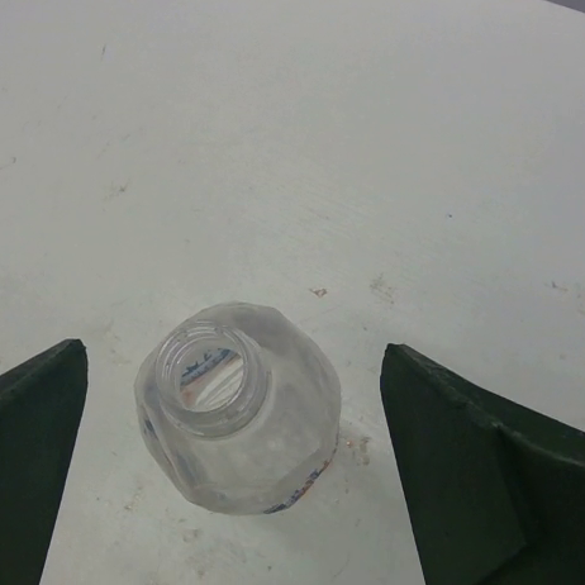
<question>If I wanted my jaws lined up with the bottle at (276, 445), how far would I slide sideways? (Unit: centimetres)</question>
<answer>Something like 1.2 cm to the right.</answer>
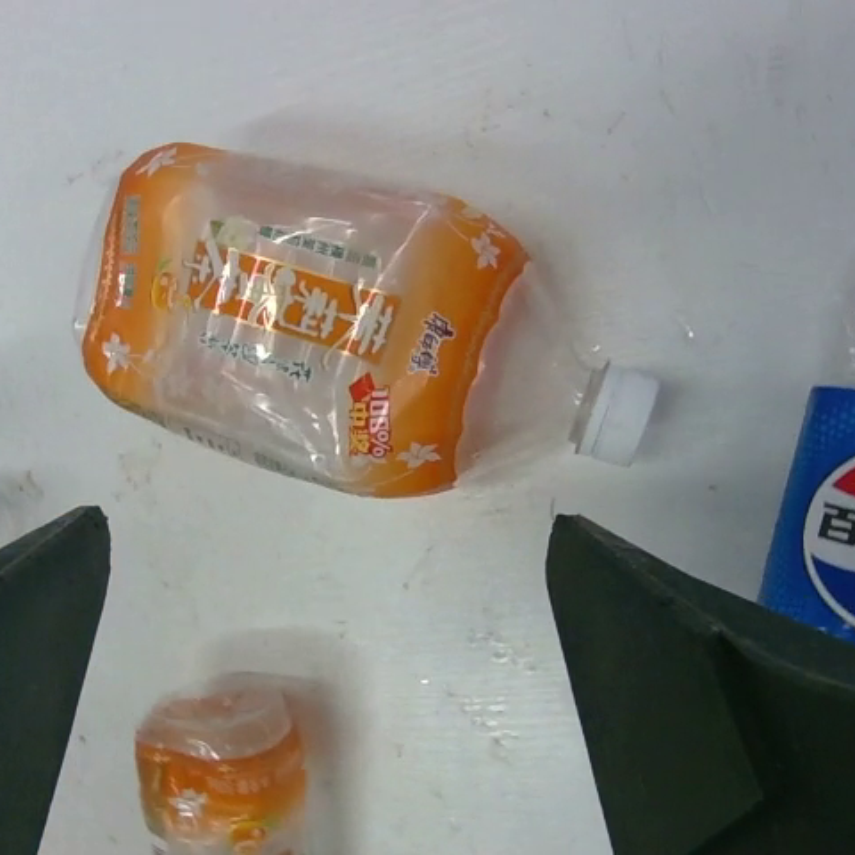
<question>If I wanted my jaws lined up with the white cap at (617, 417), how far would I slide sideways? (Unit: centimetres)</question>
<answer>Something like 9.1 cm to the right.</answer>
